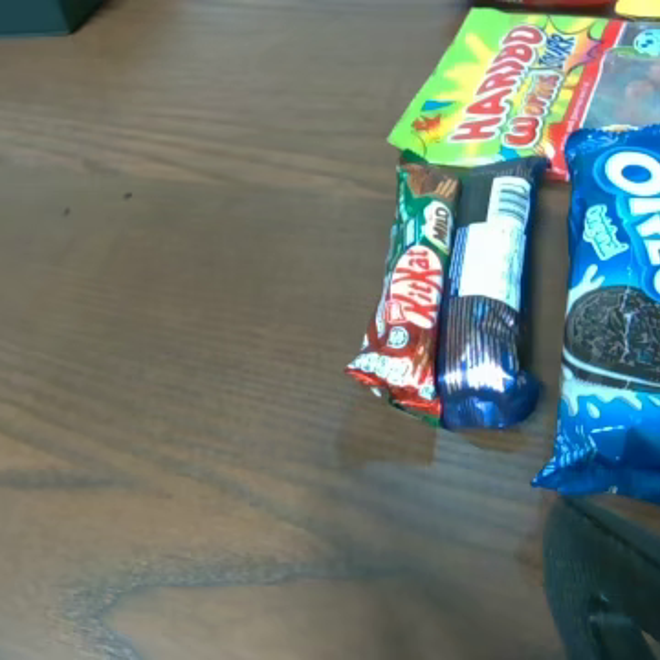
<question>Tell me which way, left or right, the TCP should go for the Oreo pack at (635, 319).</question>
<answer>right</answer>
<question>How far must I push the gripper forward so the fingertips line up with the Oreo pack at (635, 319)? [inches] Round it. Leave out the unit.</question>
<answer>4</answer>
